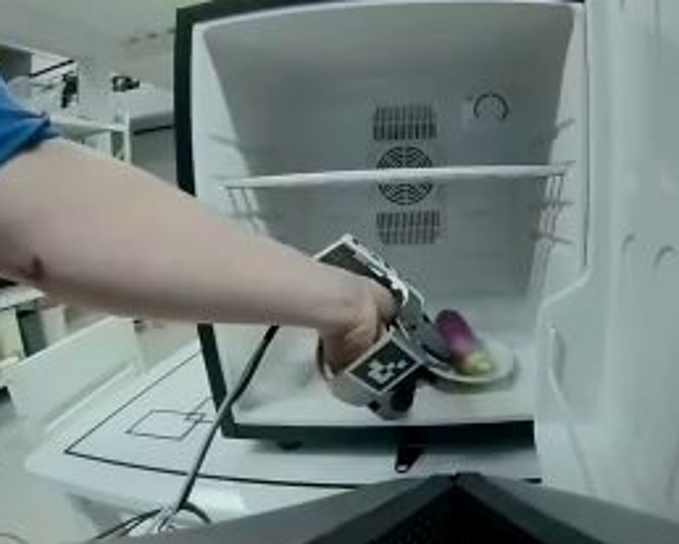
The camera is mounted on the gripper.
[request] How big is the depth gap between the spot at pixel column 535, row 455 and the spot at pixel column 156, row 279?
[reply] The depth gap between the spot at pixel column 156, row 279 and the farther spot at pixel column 535, row 455 is 11.8cm.
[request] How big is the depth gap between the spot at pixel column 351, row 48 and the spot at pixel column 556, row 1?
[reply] The depth gap between the spot at pixel column 556, row 1 and the farther spot at pixel column 351, row 48 is 13.3cm.
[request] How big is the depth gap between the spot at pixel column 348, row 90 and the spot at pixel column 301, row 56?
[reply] The depth gap between the spot at pixel column 301, row 56 and the farther spot at pixel column 348, row 90 is 8.7cm.
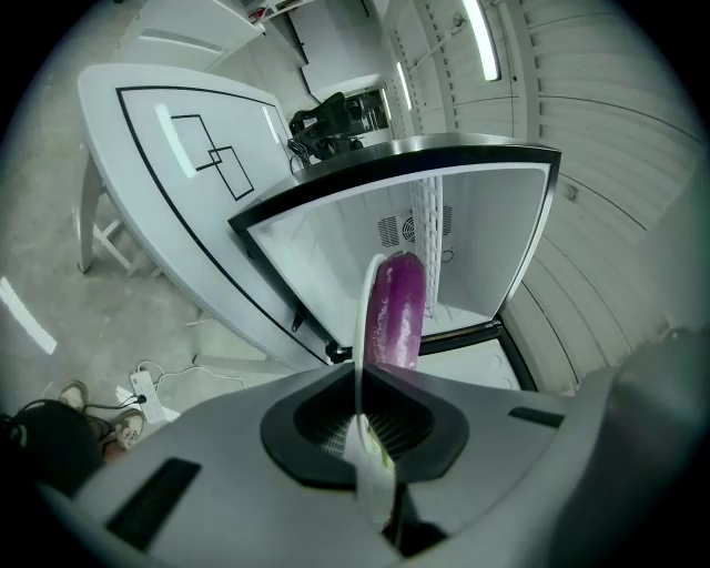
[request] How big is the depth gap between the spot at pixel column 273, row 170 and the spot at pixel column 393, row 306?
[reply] The depth gap between the spot at pixel column 393, row 306 and the farther spot at pixel column 273, row 170 is 22.3cm.
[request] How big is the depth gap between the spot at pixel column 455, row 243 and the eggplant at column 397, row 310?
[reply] The depth gap between the eggplant at column 397, row 310 and the farther spot at pixel column 455, row 243 is 29.3cm.
